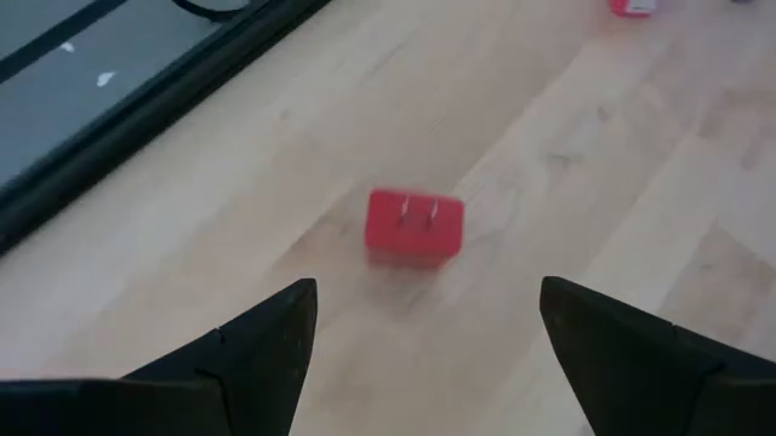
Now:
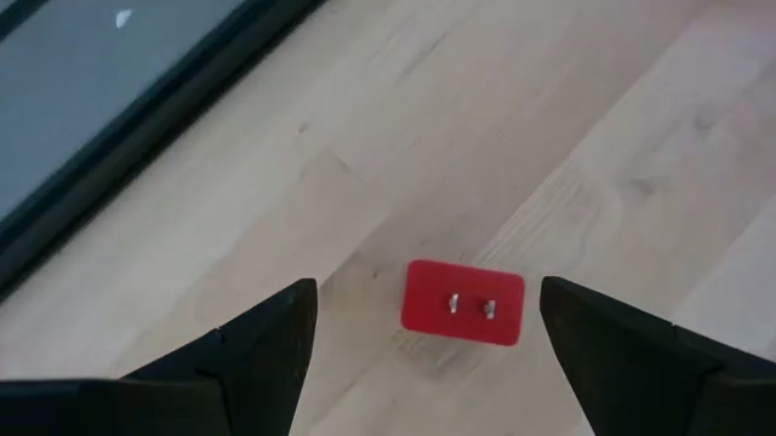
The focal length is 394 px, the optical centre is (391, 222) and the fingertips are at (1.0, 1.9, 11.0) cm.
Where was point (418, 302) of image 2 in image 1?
[377, 223]
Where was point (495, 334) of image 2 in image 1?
[439, 246]
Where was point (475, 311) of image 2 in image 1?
[423, 228]
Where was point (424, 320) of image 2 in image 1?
[382, 238]
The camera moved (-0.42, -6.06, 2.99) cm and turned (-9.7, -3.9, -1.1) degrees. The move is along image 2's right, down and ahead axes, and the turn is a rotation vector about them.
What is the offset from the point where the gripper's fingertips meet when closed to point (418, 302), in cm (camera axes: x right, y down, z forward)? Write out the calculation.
Same point in image 1: (377, 223)
Lens distortion: small
Without the rotation = (377, 223) rotated by (9.7, 3.9, 1.1) degrees = (405, 156)
Parallax in y = 156 - 302 = -146 px
Pixels from centre = 156 - 222 = -66 px
Depth = (focal length · move down - pixels from centre · move ahead) / parallax = (394 · (-6.06) - (-66) · 2.99) / (-146) = (-2387.64 - (-197.34)) / (-146) = -2190.3 / (-146) = 15.0 cm
Right of the camera = (x - centre x) · depth / focal length = (418 - 391) · 15.0 / 394 = 1.0 cm
Down from the camera = (y - centre y) · depth / focal length = (302 - 222) · 15.0 / 394 = 3.0 cm
From the fingertips = (right, down, depth) - fingertips = (1.0, 3.0, 15.0) - (1.0, 1.9, 11.0) = (0.0, 1.1, 4.0) cm
Is that point where the fingertips would close? no
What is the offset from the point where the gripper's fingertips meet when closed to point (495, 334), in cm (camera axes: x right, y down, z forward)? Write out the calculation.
Same point in image 1: (439, 246)
Lens distortion: small
Without the rotation = (439, 246) rotated by (9.7, 3.9, 1.1) degrees = (467, 180)
Parallax in y = 180 - 334 = -154 px
Pixels from centre = 180 - 222 = -42 px
Depth = (focal length · move down - pixels from centre · move ahead) / parallax = (394 · (-6.06) - (-42) · 2.99) / (-154) = (-2387.64 - (-125.58)) / (-154) = -2262.06 / (-154) = 14.7 cm
Right of the camera = (x - centre x) · depth / focal length = (495 - 391) · 14.7 / 394 = 3.9 cm
Down from the camera = (y - centre y) · depth / focal length = (334 - 222) · 14.7 / 394 = 4.2 cm
From the fingertips = (right, down, depth) - fingertips = (3.9, 4.2, 14.7) - (1.0, 1.9, 11.0) = (2.9, 2.3, 3.7) cm
Is that point where the fingertips would close? no
